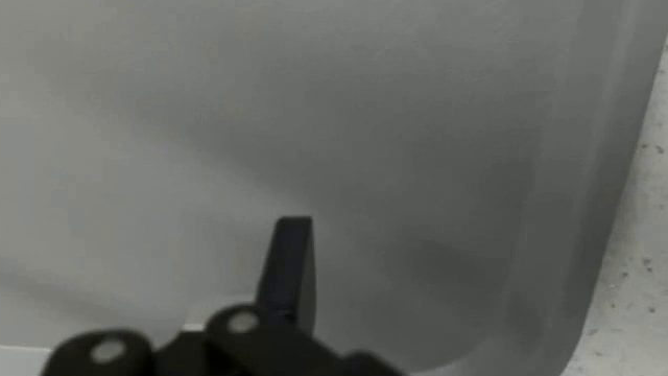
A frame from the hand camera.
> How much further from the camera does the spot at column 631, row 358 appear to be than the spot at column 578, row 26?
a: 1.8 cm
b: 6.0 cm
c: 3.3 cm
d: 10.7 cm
b
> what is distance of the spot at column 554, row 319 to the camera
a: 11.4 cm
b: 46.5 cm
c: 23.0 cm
c
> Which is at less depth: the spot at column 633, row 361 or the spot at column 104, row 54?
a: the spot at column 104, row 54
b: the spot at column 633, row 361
a
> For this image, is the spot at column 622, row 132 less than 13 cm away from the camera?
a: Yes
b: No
b
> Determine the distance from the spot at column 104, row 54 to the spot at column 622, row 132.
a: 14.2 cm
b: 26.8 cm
a
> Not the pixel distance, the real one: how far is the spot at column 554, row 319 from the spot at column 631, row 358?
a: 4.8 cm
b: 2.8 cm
a
